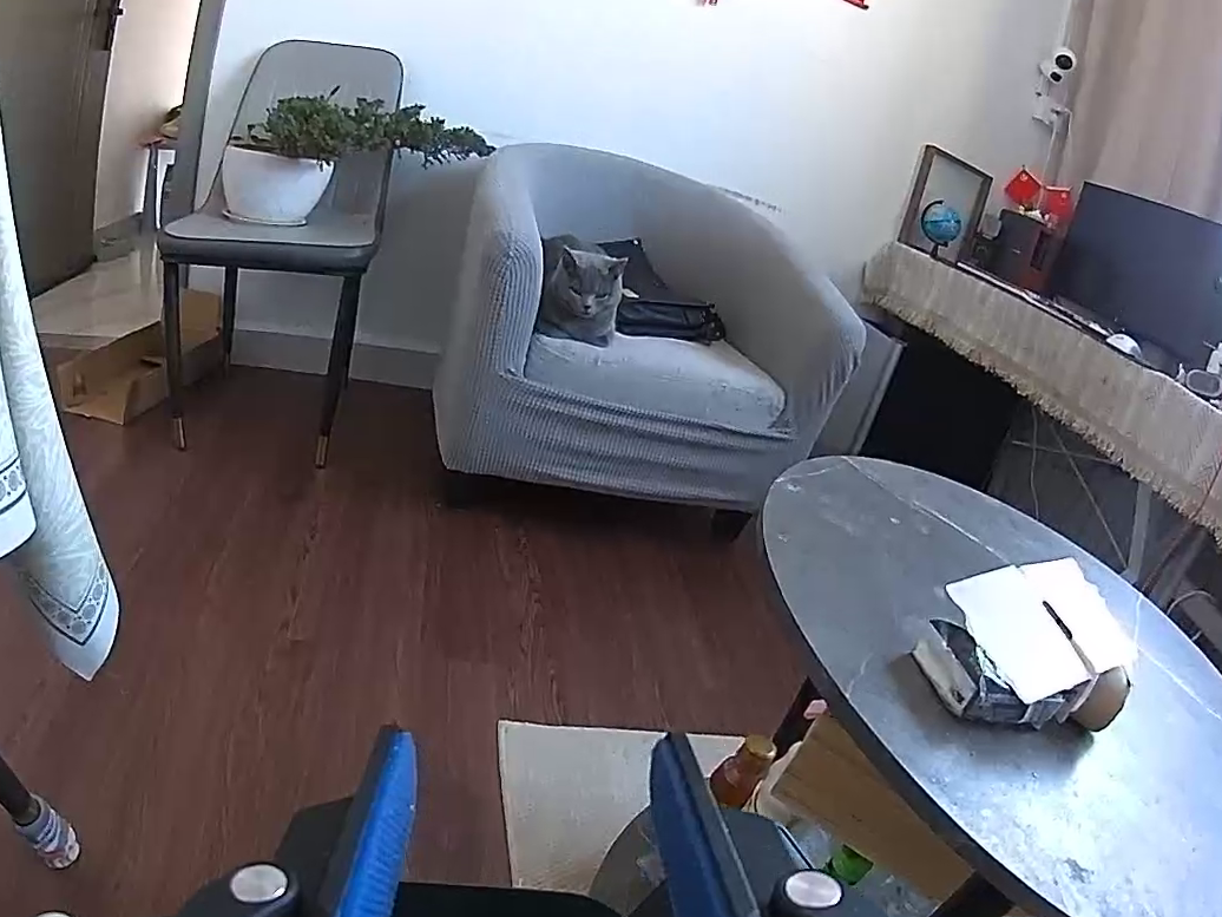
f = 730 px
(1) Please report the distance between the lens and the grey cat.
Solution: about 107.8 cm
(2) the grey cat, width
Solution: about 12.4 cm
(3) In this picture, how far from the camera is the grey striped fabric armchair?
Solution: about 120.3 cm
(4) How far is the grey cat near (579,302) located from the grey striped fabric armchair near (657,419)?
Solution: about 24.7 cm
